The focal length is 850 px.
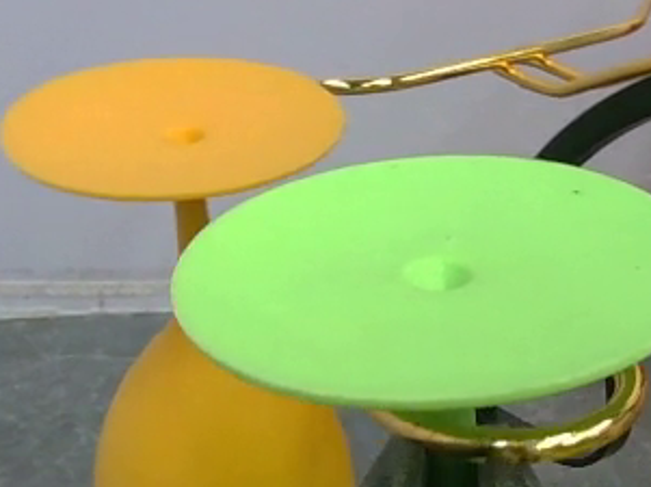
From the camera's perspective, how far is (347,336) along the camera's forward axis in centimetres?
10.4

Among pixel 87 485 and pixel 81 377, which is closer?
pixel 87 485

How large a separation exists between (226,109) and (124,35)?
0.321m

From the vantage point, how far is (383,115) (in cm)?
51.9

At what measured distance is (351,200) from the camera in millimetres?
131

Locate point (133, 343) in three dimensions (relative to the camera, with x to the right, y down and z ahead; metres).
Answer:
(-0.116, 0.062, 0.540)

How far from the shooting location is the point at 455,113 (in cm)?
51.9

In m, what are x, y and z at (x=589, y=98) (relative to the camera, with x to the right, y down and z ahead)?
(0.162, -0.090, 0.513)

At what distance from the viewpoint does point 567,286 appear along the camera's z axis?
108 mm

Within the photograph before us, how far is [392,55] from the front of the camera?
0.501 m

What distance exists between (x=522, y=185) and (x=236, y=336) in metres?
0.053

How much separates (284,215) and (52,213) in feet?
1.479

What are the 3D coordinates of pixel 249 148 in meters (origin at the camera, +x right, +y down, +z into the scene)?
(-0.015, -0.019, 0.182)

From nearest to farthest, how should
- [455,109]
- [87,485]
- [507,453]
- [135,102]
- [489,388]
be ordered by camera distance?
[489,388]
[507,453]
[135,102]
[87,485]
[455,109]

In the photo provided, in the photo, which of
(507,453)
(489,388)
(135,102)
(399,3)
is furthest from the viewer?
(399,3)

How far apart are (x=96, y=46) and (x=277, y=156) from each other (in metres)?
0.349

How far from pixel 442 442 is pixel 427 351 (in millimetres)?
24

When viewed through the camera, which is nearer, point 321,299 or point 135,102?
point 321,299

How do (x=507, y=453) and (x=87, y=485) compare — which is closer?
(x=507, y=453)

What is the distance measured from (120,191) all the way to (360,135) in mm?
367

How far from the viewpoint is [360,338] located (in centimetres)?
10.4

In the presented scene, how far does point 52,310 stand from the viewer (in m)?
0.568

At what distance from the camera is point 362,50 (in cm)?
50.0
